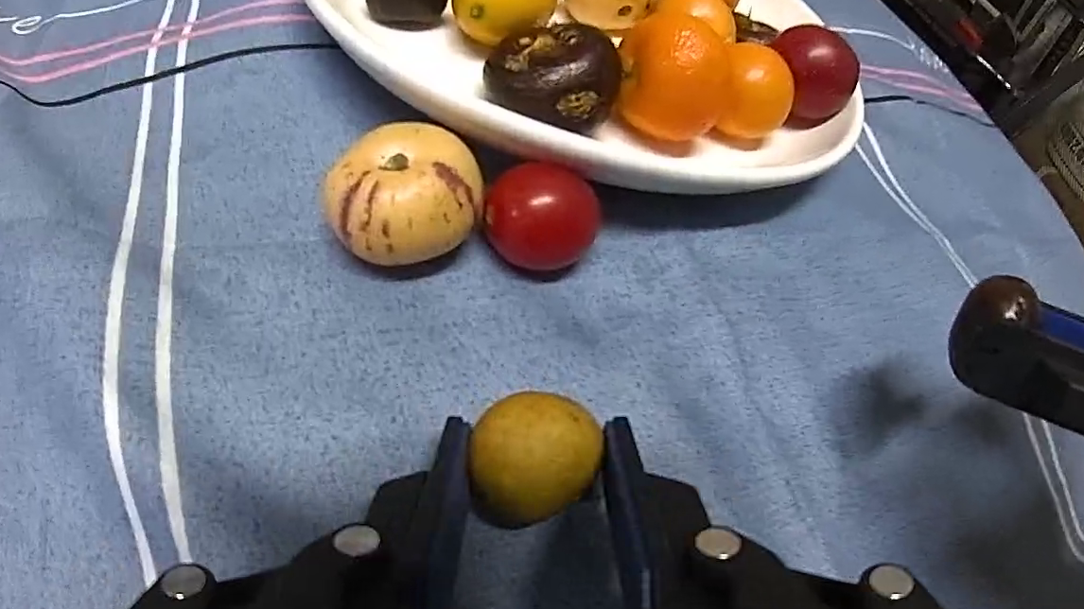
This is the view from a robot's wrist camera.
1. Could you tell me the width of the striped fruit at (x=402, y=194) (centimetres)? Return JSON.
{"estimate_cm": 4.1}
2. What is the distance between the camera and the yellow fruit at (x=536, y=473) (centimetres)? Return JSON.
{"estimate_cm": 10.8}
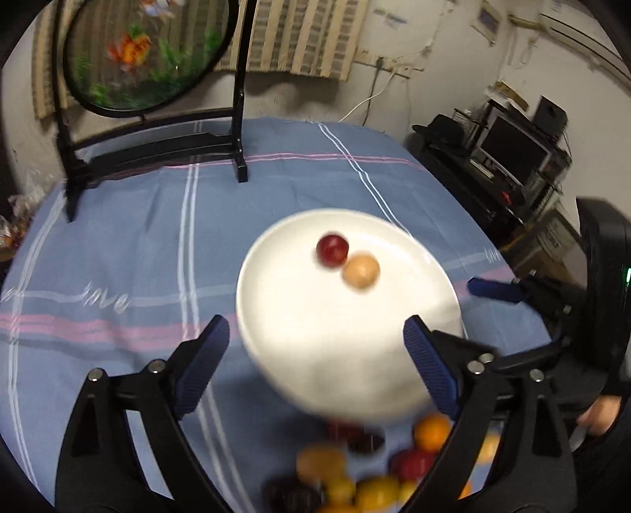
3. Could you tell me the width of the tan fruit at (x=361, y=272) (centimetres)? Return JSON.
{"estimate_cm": 4.1}
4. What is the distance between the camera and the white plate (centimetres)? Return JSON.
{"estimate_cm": 23.8}
